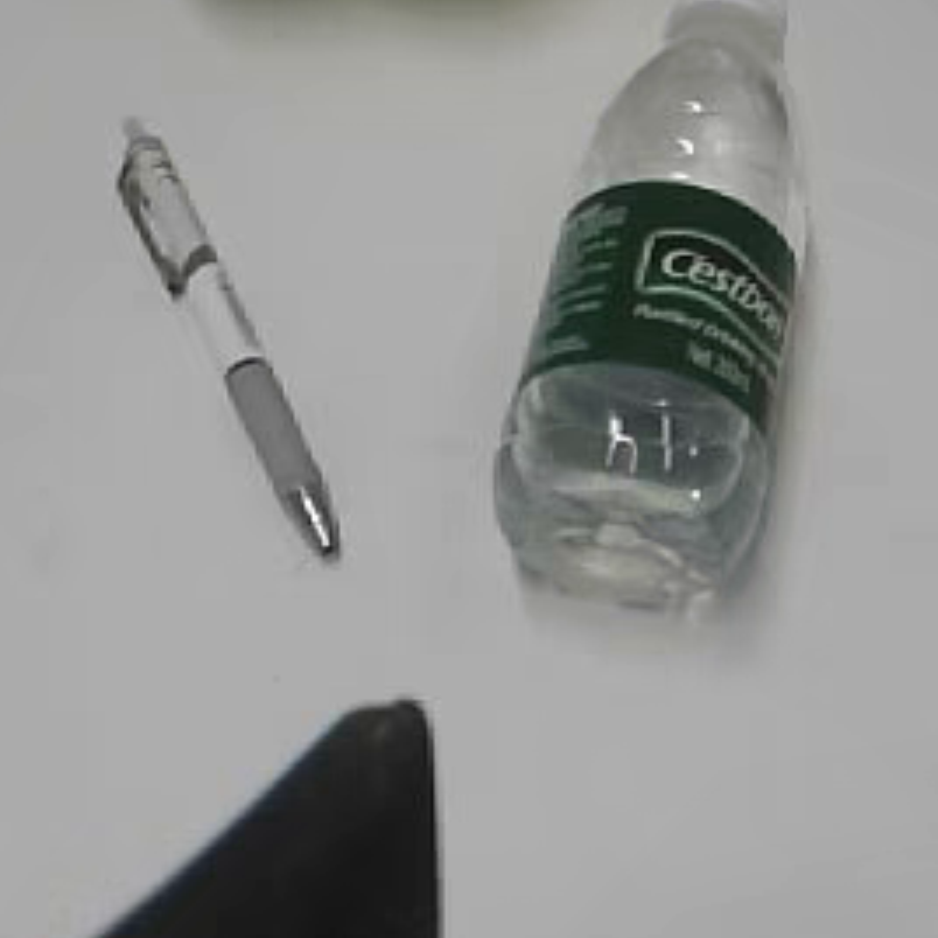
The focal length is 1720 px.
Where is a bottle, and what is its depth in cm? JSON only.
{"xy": [638, 428], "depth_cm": 35.5}
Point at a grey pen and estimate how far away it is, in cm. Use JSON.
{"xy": [148, 183], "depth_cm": 45.1}
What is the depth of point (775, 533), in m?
0.40
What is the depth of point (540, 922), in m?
0.34
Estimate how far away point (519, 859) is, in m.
0.35
